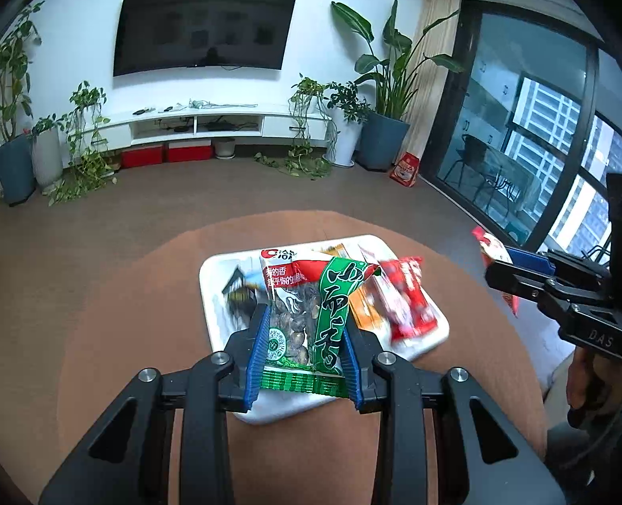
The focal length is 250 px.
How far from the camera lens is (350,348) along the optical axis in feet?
0.283

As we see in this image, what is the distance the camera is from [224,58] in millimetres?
1349

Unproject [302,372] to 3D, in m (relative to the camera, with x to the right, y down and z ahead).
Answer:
(-0.003, 0.053, 0.100)

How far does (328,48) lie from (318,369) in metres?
2.283

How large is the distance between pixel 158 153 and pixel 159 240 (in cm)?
93.5

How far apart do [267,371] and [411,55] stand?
2.509 meters

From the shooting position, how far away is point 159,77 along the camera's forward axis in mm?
1243

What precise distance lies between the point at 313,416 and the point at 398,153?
7.860 feet

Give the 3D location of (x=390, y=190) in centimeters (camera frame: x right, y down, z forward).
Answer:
(66.6, -51.6, 196.4)

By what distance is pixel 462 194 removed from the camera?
90.58 inches

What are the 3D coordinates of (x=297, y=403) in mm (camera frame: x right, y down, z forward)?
(-12, 141, 199)

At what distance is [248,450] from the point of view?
172mm

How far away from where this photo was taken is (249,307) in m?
0.261

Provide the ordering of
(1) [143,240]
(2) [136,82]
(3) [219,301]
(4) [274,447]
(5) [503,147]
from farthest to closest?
1. (5) [503,147]
2. (2) [136,82]
3. (1) [143,240]
4. (3) [219,301]
5. (4) [274,447]

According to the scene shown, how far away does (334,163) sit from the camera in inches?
81.61

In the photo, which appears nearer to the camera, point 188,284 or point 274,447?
point 274,447

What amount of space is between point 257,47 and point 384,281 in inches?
78.34

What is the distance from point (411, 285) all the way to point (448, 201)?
2.375m

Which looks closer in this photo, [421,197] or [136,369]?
[136,369]

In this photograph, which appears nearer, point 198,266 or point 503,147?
point 198,266

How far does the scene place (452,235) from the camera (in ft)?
5.464

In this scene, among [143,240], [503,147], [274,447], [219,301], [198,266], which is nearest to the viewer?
[274,447]

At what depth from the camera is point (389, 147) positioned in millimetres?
2033
